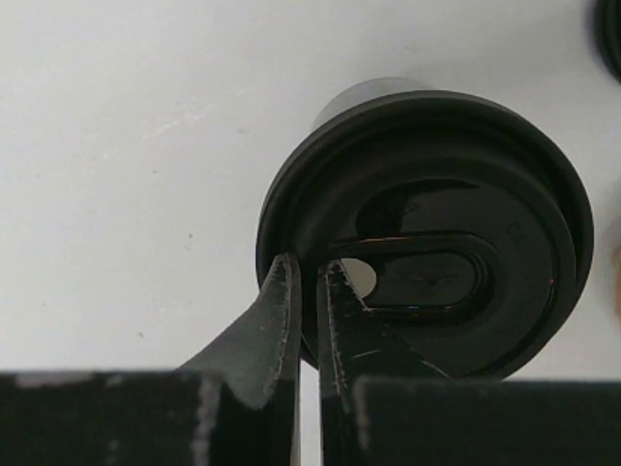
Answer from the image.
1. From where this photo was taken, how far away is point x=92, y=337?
33.7 cm
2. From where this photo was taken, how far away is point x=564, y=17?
30.6 cm
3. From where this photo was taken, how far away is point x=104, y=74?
30.4 cm
